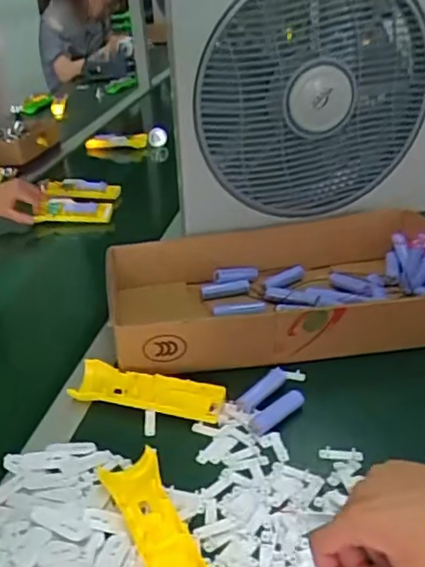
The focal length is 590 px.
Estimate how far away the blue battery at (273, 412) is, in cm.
59.6
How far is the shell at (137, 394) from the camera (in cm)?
63.9
